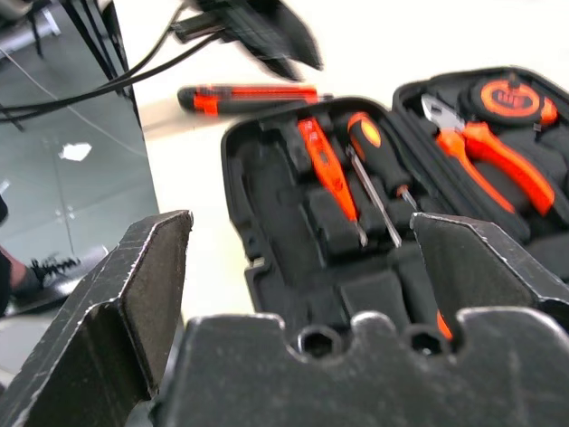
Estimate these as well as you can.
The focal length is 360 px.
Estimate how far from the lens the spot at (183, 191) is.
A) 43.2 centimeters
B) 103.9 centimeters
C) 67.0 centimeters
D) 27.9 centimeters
D) 27.9 centimeters
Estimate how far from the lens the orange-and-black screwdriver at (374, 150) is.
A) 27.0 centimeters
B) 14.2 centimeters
A) 27.0 centimeters
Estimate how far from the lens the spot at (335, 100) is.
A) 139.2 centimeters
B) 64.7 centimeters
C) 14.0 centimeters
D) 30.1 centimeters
D) 30.1 centimeters
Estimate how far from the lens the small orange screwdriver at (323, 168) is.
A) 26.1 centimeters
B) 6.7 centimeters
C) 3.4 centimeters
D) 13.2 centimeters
A) 26.1 centimeters
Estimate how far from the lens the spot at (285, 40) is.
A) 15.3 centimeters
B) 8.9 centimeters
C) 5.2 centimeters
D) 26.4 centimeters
D) 26.4 centimeters
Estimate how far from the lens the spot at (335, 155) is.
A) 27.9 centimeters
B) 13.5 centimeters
A) 27.9 centimeters
